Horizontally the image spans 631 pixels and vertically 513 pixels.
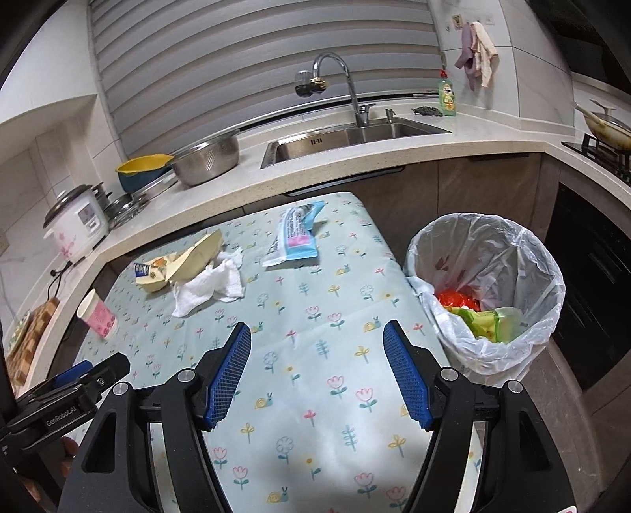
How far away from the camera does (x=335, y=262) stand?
0.340 metres

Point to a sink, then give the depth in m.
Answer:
[355, 138], 0.891 m

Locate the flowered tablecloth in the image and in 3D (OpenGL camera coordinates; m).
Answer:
[316, 354], at (0.000, -0.091, -0.237)

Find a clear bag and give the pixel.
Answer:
(489, 292)

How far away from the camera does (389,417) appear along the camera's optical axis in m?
0.170

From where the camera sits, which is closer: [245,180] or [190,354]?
[190,354]

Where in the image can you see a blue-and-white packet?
[294,239]

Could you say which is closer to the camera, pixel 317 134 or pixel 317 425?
pixel 317 425

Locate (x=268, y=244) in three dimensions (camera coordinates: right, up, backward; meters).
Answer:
(-0.084, 0.035, -0.419)

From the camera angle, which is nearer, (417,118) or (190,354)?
(190,354)

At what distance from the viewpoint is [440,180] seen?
56.1 centimetres

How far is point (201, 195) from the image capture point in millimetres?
572

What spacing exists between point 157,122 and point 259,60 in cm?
54.7

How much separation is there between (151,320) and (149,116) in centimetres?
103.8

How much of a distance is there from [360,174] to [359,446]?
517 millimetres

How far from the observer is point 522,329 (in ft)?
0.851

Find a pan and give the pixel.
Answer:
[603, 126]

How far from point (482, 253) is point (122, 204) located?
1234mm

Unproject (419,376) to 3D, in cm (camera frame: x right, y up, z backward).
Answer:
(3.6, -3.9, -7.5)

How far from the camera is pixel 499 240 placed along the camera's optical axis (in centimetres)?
33.4

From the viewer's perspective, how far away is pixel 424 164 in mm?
530

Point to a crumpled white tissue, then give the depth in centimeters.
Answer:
(209, 285), 32.2 centimeters

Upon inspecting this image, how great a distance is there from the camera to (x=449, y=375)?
71 mm
